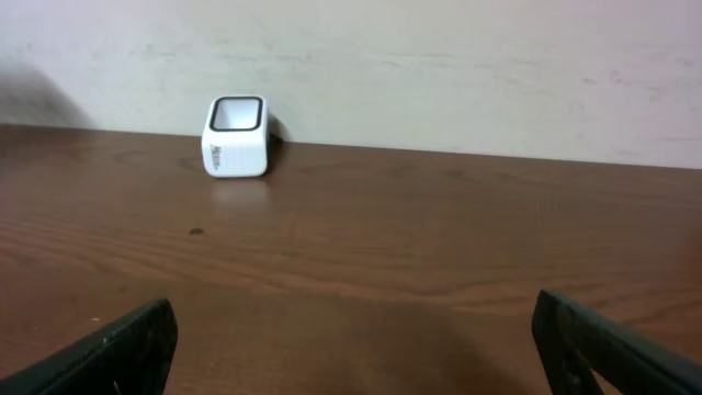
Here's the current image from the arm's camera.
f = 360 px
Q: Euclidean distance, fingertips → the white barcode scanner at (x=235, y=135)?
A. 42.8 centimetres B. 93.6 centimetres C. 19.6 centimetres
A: A.
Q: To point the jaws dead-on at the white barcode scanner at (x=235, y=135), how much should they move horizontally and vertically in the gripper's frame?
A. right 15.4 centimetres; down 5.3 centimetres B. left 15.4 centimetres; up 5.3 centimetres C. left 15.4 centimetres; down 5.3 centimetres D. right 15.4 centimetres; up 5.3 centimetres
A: C.
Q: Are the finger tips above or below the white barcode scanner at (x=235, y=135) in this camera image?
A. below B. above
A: A.
